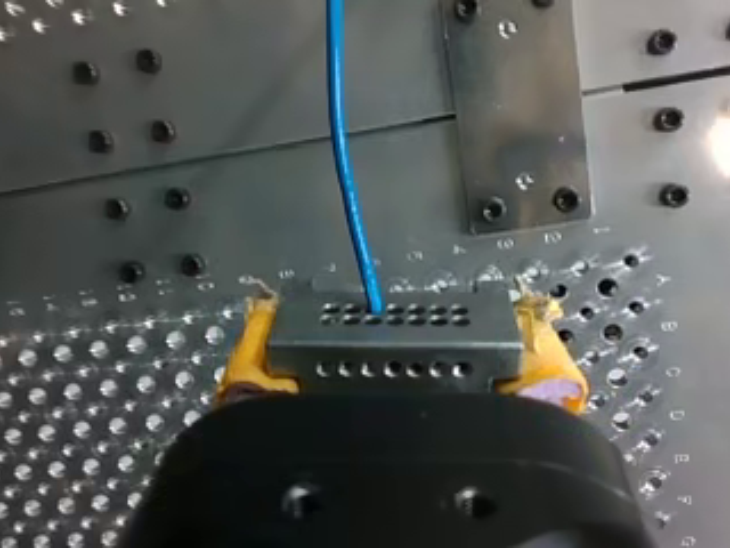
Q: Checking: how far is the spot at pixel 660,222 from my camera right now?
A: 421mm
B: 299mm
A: B
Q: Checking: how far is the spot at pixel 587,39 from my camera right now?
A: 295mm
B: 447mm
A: A
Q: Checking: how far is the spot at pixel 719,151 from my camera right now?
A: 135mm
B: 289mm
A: B
